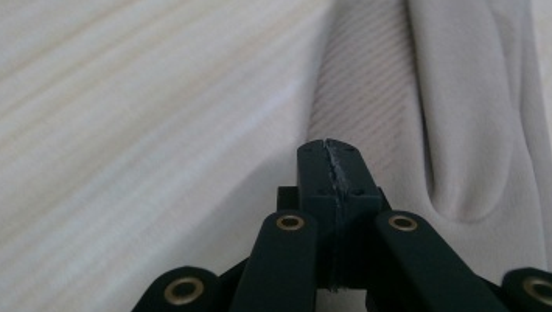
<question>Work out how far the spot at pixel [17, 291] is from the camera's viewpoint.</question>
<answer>10.6 cm.</answer>
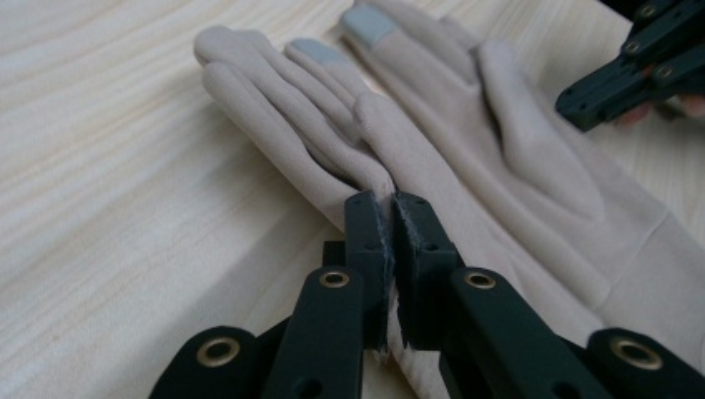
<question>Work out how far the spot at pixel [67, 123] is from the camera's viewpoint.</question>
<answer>13.3 cm.</answer>
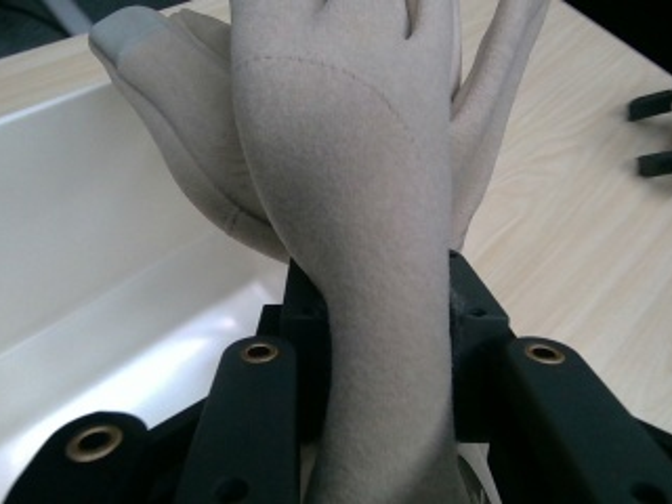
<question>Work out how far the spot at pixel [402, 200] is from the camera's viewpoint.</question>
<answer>8.1 cm.</answer>
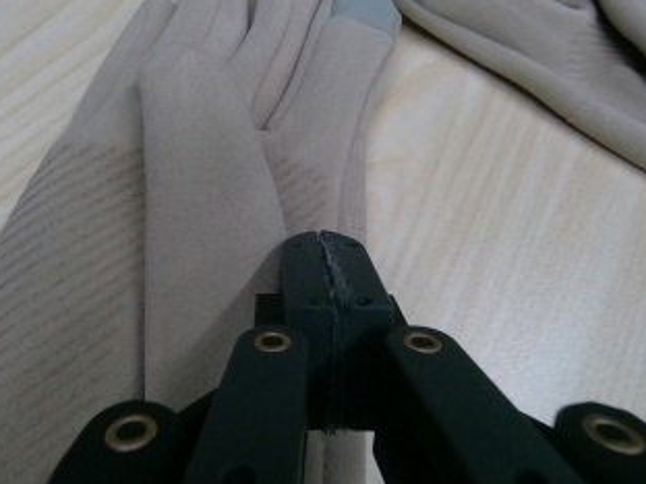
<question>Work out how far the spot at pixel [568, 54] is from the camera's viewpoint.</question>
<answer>17.1 cm.</answer>
